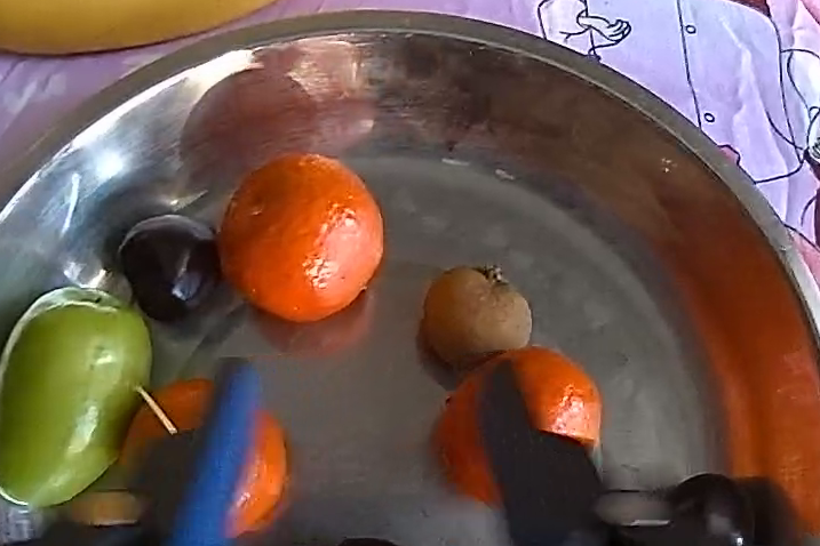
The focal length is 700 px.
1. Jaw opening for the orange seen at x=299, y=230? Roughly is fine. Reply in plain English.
38 mm wide.
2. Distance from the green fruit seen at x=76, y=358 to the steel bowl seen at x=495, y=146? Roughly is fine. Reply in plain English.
That's roughly 123 mm.
